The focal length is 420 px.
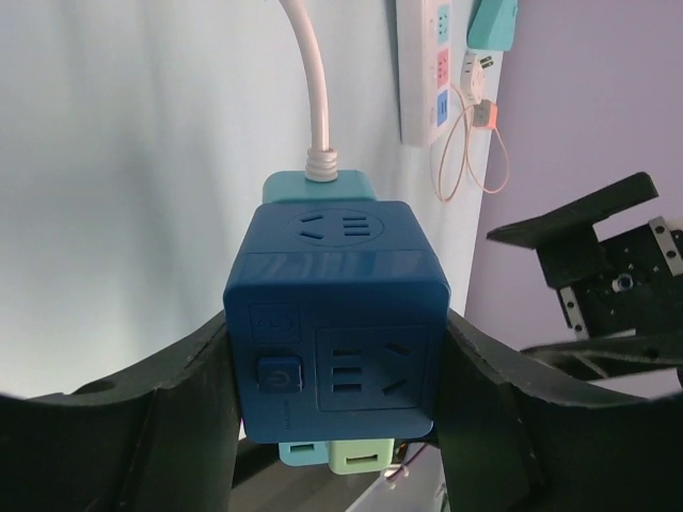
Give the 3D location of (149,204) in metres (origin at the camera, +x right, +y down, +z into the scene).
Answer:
(-0.102, -0.029, 0.217)

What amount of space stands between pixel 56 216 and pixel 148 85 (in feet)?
0.255

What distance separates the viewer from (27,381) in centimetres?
18.0

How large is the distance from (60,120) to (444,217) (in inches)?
20.32

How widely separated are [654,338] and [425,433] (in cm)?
25.0

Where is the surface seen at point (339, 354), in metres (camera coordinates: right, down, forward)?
(-0.001, 0.026, 0.112)

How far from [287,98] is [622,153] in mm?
665

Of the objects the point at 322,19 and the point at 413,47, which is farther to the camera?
the point at 413,47

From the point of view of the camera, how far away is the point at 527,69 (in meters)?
0.783

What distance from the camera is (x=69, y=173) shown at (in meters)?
0.182

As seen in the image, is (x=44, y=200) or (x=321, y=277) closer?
(x=321, y=277)

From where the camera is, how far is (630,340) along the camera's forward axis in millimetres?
292

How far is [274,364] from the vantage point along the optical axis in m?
0.110

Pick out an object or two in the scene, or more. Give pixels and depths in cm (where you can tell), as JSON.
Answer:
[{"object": "cable", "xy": [312, 96]}, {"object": "blue cube", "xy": [336, 321], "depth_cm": 10.7}, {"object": "teal strip", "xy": [321, 187], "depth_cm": 16.7}]

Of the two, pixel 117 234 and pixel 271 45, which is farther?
pixel 271 45

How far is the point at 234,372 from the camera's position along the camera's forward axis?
0.116 m

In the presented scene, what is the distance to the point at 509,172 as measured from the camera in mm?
804

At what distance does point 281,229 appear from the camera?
0.130 metres
